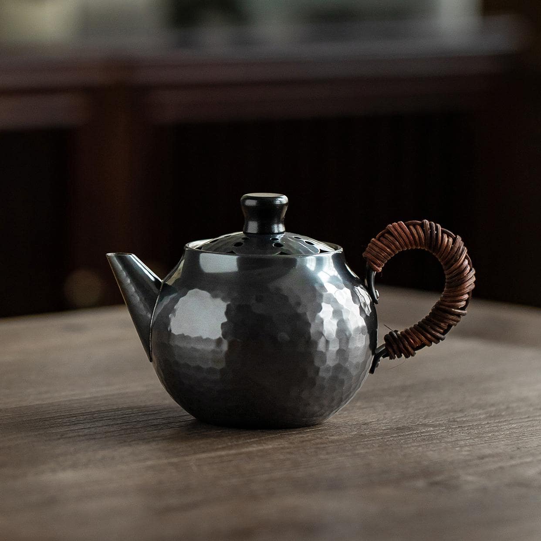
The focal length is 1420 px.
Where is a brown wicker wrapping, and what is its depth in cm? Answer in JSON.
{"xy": [451, 290], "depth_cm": 56.3}
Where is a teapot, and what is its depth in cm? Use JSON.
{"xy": [280, 318], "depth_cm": 53.7}
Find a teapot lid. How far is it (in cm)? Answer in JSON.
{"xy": [264, 231], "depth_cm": 56.1}
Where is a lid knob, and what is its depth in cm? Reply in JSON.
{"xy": [264, 212], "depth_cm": 55.8}
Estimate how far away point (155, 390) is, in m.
0.630
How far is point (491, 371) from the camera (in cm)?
68.2
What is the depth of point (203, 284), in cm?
55.0
